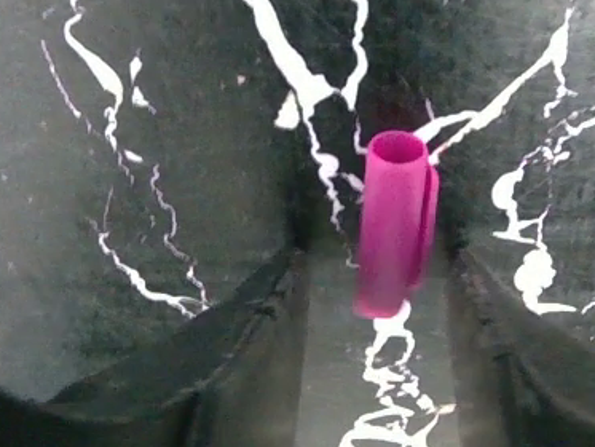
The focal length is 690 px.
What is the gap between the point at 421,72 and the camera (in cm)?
11.5

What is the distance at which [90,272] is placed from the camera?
160 millimetres

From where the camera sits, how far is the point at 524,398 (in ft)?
0.232

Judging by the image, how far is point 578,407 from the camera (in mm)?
64

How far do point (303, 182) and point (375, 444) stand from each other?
4.00 inches

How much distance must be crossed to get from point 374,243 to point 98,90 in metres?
0.057

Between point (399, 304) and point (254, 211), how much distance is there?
1.40 inches

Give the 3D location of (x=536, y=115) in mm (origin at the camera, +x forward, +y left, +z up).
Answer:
(119, -43, 19)

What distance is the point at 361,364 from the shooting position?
17.7cm

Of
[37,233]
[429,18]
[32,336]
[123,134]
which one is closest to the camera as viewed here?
[429,18]

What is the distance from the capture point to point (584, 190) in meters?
0.130

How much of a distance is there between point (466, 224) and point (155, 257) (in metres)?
0.067

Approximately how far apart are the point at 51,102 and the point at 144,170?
0.020m

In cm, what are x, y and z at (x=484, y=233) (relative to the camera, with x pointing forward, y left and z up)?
(14.0, -3.9, -0.2)

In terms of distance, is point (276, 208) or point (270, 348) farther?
point (276, 208)

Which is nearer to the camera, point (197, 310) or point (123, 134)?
point (123, 134)

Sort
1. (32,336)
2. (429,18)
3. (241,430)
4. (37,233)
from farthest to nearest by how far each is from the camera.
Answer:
(32,336) → (37,233) → (429,18) → (241,430)

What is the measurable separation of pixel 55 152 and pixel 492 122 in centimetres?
8.2

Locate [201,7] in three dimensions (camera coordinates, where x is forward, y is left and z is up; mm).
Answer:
(111, 15, 35)

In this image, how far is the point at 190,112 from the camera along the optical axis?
0.126 meters

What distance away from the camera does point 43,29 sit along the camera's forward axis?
0.386ft

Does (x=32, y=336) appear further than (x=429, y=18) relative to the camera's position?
Yes

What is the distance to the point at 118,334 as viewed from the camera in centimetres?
17.6
